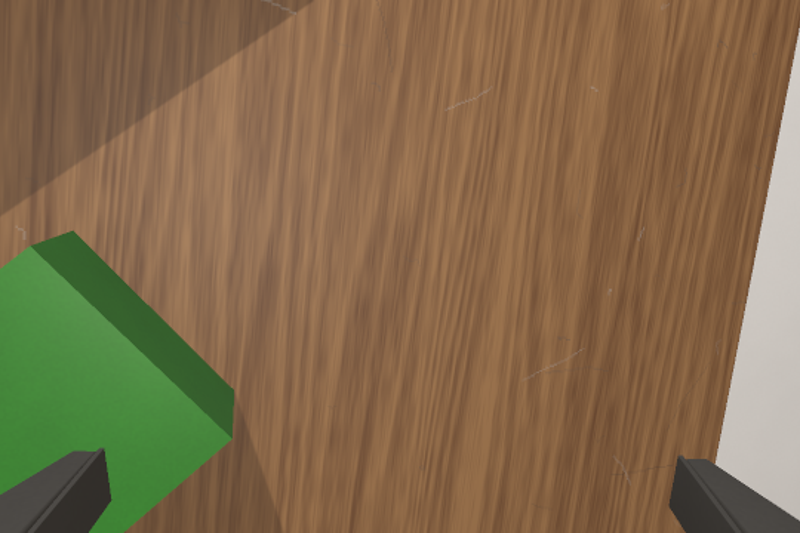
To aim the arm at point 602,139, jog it 5.9 centimeters to the right and 5.0 centimeters up.
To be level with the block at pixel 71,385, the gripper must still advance 1.8 centimeters.
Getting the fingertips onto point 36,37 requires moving 7.8 centimeters to the left, 7.4 centimeters up and 5.2 centimeters forward.
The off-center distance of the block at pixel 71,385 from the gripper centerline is 6.3 centimeters to the left.
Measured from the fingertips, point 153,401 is 5.3 centimeters away.
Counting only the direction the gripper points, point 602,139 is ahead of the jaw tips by 8.6 centimeters.
